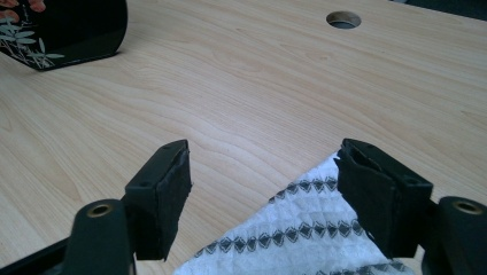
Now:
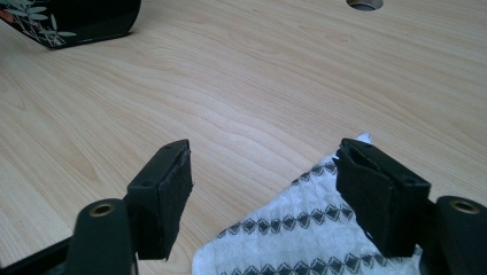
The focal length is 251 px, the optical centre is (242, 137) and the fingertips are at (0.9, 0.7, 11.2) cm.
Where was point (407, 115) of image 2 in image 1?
[381, 131]
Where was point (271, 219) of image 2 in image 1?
[248, 237]
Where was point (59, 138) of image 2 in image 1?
[44, 158]
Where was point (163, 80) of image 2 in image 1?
[148, 100]
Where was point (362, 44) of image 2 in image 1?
[340, 61]
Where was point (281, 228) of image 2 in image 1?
[257, 246]
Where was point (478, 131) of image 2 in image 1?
[448, 145]
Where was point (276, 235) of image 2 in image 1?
[252, 253]
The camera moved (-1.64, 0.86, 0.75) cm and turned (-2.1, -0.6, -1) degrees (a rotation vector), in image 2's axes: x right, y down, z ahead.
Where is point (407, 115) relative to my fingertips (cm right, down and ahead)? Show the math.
In image 1: (381, 131)
Lens distortion: small
With the camera's turn undone = (381, 131) rotated by (2.1, 0.6, 1) degrees = (385, 124)
Parallax in x = 385 − 407 = -22 px
Pixels from centre = 385 − 242 = 143 px
Depth = (focal length × move right − pixels from centre × move ahead) / parallax = (251 × (-1.64) − 143 × 0.75) / (-22) = (-411.64 − 107.25) / (-22) = -518.89 / (-22) = 23.6 cm
Right of the camera = (x − centre x) × depth / focal length = (407 − 242) × 23.6 / 251 = 15.5 cm
Down from the camera = (y − centre y) × depth / focal length = (115 − 137) × 23.6 / 251 = -2.1 cm
Offset = (right, down, depth) − fingertips = (15.5, -2.1, 23.6) − (0.9, 0.7, 11.2) = (14.6, -2.8, 12.4) cm
Would the fingertips close on that exact spot? no
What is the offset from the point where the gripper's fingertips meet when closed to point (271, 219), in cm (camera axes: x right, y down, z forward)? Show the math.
In image 1: (248, 237)
Lens distortion: small
With the camera's turn undone = (248, 237) rotated by (2.1, 0.6, 1) degrees = (249, 227)
Parallax in x = 249 − 271 = -22 px
Pixels from centre = 249 − 242 = 7 px
Depth = (focal length × move right − pixels from centre × move ahead) / parallax = (251 × (-1.64) − 7 × 0.75) / (-22) = (-411.64 − 5.25) / (-22) = -416.89 / (-22) = 18.9 cm
Right of the camera = (x − centre x) × depth / focal length = (271 − 242) × 18.9 / 251 = 2.2 cm
Down from the camera = (y − centre y) × depth / focal length = (219 − 137) × 18.9 / 251 = 6.2 cm
Offset = (right, down, depth) − fingertips = (2.2, 6.2, 18.9) − (0.9, 0.7, 11.2) = (1.3, 5.5, 7.7) cm
Would the fingertips close on that exact spot? no
